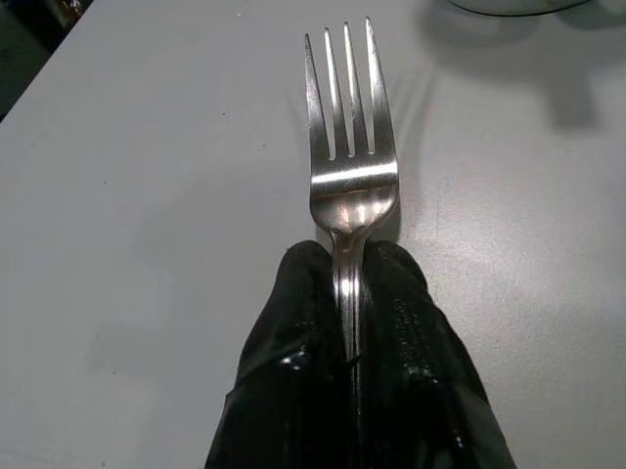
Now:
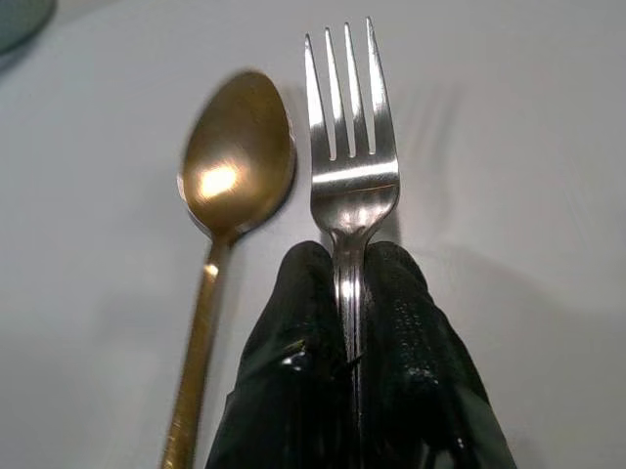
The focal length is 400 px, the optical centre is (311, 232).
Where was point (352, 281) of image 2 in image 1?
moved
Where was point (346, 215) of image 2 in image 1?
moved
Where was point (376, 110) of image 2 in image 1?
moved
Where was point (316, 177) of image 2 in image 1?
moved
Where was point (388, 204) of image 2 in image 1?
moved
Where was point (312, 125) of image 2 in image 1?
moved
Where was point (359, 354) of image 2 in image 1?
on the gripper
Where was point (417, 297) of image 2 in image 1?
on the gripper
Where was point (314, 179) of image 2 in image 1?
moved
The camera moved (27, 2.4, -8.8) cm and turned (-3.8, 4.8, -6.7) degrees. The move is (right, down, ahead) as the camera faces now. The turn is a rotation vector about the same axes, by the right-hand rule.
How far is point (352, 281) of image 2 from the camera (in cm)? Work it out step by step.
Match in image 1: it moved, so can't triangulate
Estimated depth ≈ 9.6 cm
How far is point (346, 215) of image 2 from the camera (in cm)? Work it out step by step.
Match in image 1: it moved, so can't triangulate
Estimated depth ≈ 11.1 cm
